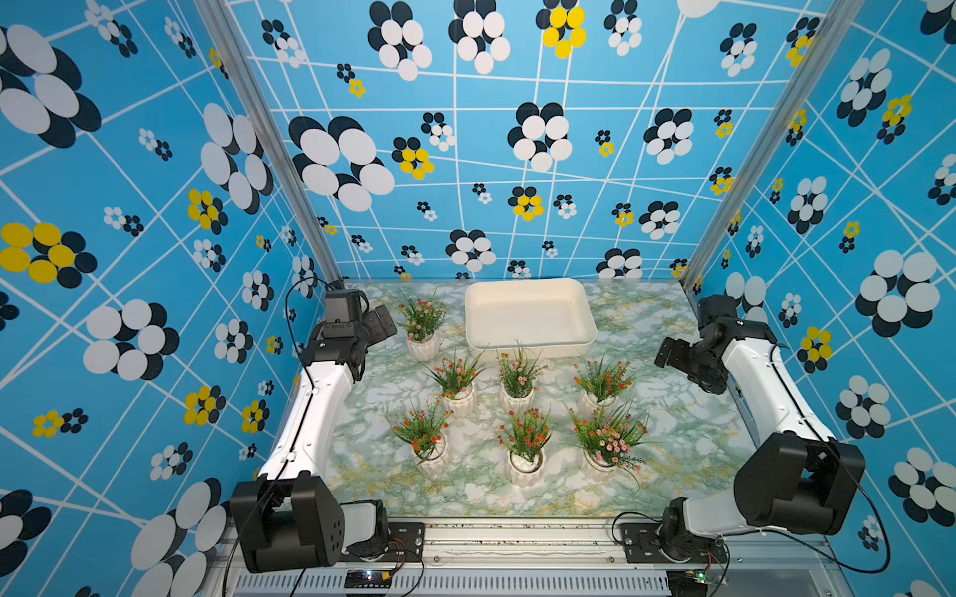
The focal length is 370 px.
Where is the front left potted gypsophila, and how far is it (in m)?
(425, 431), 0.787 m
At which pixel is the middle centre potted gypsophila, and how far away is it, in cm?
(518, 373), 85.9 cm
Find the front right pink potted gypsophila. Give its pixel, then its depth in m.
(608, 440), 0.734 m
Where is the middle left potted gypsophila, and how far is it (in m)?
(456, 376), 0.850 m
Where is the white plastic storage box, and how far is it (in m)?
(553, 317), 1.151 m
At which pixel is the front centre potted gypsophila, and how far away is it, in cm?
(527, 436), 74.4 cm
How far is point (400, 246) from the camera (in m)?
1.172
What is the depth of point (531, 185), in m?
1.008
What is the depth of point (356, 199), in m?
1.037
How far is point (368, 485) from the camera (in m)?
0.828
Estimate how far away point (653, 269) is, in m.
1.239
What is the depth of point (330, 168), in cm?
95.6
